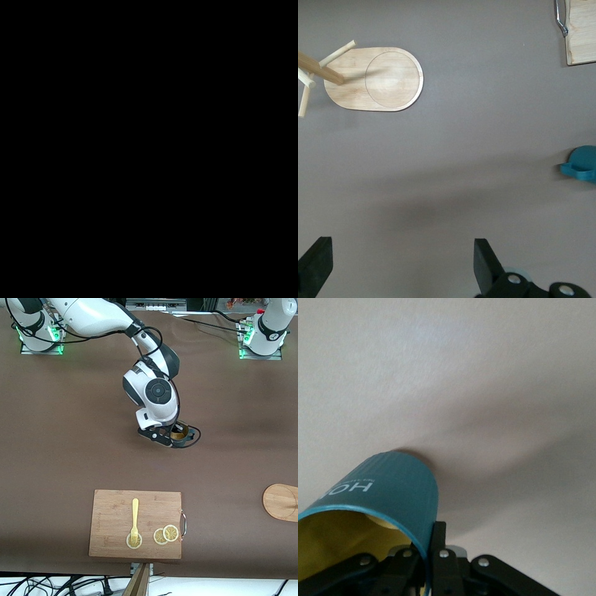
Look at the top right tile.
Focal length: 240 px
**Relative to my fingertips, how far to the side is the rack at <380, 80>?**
Looks like 74 millimetres to the left.

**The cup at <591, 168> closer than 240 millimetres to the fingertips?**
No.

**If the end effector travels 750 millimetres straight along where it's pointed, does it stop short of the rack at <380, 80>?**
No.

